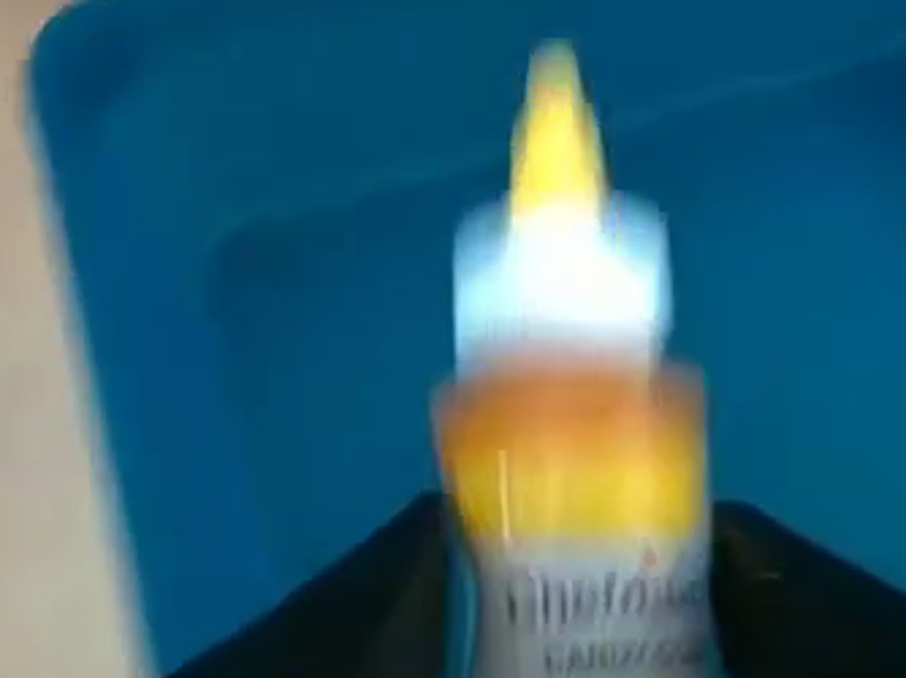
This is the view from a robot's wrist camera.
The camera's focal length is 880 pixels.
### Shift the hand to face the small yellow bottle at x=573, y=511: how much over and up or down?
Left: 0.2cm, up: 1.2cm

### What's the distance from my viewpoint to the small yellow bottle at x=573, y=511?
9.1cm

